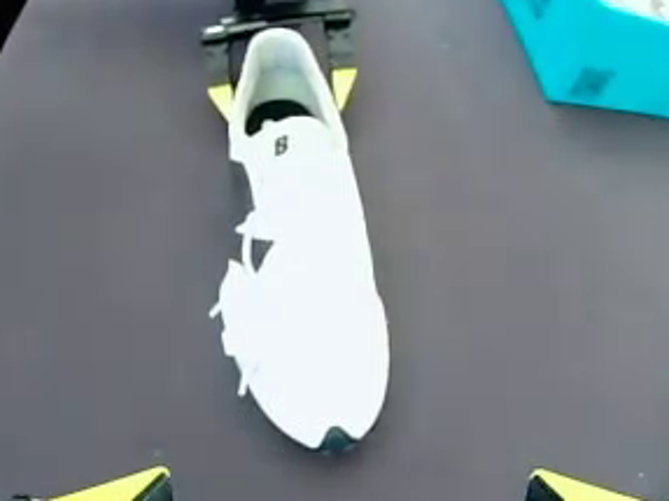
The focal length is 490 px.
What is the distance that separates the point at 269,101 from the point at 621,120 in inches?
15.22

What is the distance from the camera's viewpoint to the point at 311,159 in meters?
0.306

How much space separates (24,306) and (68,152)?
158 millimetres

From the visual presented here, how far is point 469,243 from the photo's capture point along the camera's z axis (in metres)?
0.395

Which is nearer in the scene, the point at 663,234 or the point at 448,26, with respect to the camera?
the point at 663,234

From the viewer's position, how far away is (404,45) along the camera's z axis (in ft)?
1.634

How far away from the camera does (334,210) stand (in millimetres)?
301

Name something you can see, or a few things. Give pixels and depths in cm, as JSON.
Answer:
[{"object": "shoe", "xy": [304, 252], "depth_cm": 29.5}]

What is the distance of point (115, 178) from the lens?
0.412 meters

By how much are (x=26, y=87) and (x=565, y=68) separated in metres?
0.586

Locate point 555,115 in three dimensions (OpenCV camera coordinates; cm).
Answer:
(23.0, -14.7, 46.7)

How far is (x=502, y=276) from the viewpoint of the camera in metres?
0.383

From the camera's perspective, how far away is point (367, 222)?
399mm

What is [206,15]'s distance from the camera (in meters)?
0.515

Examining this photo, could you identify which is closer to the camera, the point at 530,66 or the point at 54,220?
the point at 54,220

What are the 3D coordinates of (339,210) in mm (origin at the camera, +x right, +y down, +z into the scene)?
(3, -24, 302)

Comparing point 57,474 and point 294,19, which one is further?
point 294,19

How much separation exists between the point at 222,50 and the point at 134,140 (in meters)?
0.118
